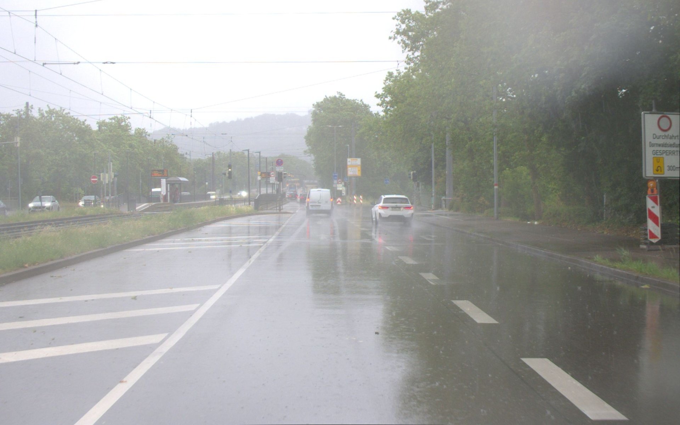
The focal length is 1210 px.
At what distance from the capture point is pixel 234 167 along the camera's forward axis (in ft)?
61.2

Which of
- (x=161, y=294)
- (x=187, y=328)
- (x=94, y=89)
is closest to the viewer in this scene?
(x=187, y=328)

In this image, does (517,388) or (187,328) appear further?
(517,388)

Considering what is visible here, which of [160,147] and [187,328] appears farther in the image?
[160,147]

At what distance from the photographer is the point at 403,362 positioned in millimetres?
18736

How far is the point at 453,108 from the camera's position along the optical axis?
61.2 feet

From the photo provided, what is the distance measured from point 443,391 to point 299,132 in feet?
14.8

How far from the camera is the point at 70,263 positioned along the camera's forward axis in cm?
2315

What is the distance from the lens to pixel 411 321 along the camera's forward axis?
1864 centimetres

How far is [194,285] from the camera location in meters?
19.3

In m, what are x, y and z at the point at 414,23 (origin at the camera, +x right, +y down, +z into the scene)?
(1.18, -2.81, 18.59)

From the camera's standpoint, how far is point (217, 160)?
61.6ft

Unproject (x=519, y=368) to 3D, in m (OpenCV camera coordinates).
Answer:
(2.77, 2.43, 18.48)

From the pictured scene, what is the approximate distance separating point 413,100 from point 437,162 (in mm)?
1002

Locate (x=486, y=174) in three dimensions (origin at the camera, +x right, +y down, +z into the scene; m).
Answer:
(2.28, -0.51, 18.65)

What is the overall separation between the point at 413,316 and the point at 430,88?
3.49 meters

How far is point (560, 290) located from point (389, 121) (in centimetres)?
364

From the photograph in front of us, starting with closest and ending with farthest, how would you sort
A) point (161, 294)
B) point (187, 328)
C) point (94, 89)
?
1. point (187, 328)
2. point (161, 294)
3. point (94, 89)

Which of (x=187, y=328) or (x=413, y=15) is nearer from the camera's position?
(x=187, y=328)

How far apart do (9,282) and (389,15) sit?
7.19 metres

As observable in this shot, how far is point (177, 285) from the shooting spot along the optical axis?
754 inches

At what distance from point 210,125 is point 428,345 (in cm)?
473

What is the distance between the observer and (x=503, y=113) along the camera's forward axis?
1864 centimetres
